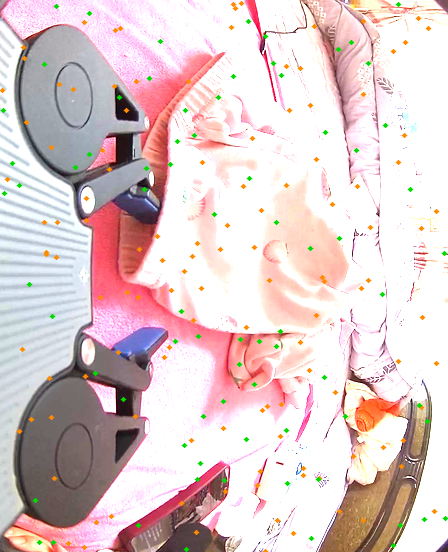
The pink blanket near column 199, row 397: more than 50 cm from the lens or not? nope
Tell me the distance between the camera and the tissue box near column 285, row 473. 33.3 cm
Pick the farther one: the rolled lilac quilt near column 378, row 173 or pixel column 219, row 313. the rolled lilac quilt near column 378, row 173
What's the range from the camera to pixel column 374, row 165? 66.0 cm
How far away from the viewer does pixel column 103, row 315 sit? 13.6 cm
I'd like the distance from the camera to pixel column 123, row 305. 14.7 cm
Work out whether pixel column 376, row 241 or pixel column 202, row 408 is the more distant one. pixel column 376, row 241
